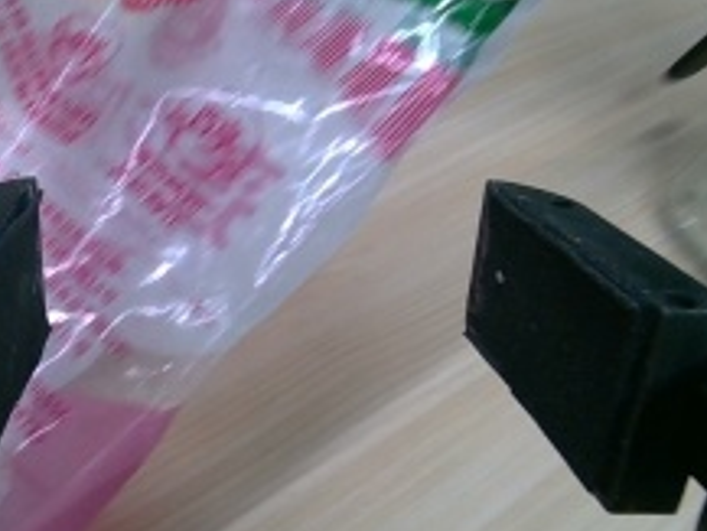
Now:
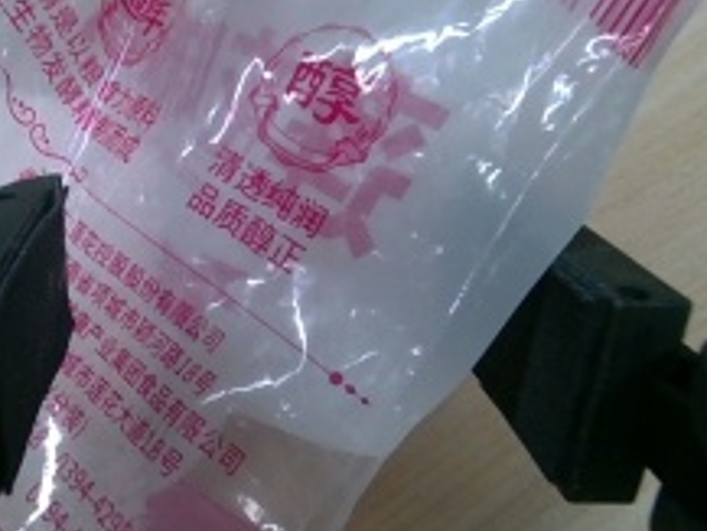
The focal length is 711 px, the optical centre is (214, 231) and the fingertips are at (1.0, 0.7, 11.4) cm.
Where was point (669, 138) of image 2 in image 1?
[394, 217]
